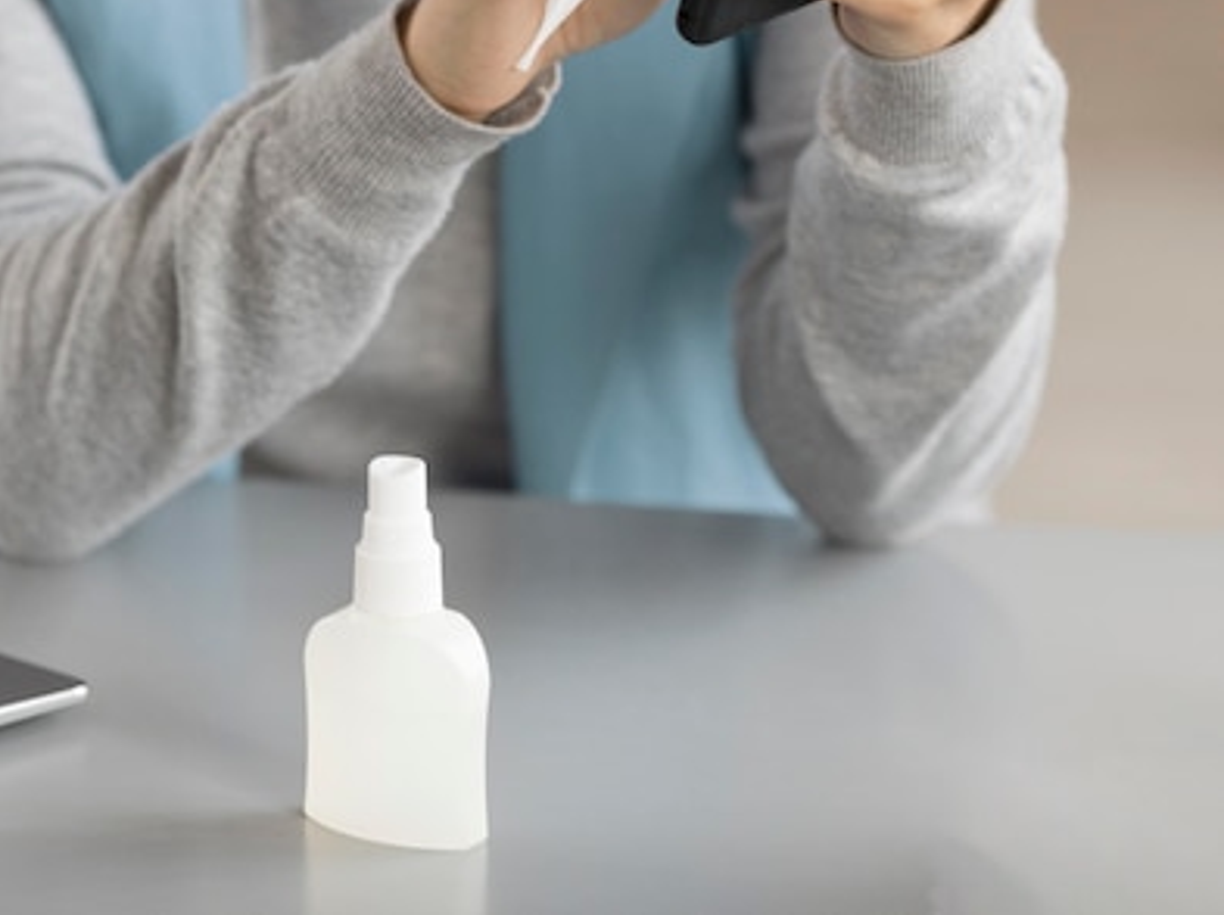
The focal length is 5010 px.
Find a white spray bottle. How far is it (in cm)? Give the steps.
Location: (397, 686)
Opposite edges: (393, 459), (403, 844)
Apparent size = sqrt((403 - 393)^2 + (844 - 459)^2) = 385 px
True size ≈ 9.1 cm
Distance from the camera = focal length * true size / apparent size = 5010 * 9.1 / 385 = 118.4 cm
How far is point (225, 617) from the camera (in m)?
1.366
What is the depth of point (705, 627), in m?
1.358
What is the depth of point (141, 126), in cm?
162.3
